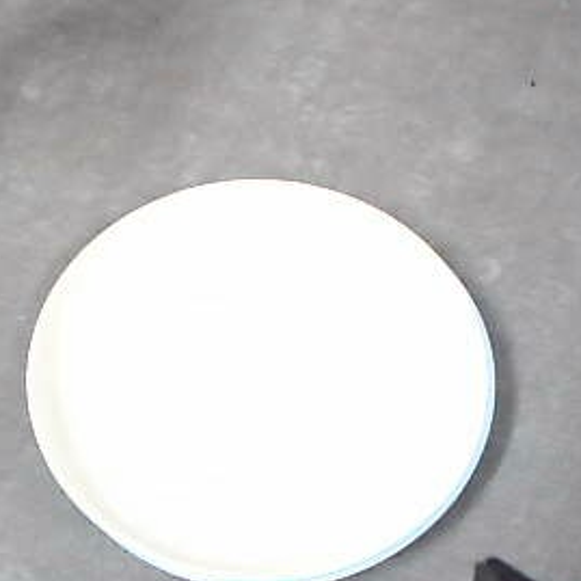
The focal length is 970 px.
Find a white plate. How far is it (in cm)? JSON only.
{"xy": [258, 368], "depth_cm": 46.0}
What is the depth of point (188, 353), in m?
0.467
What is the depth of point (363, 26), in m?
0.573
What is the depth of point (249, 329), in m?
0.471
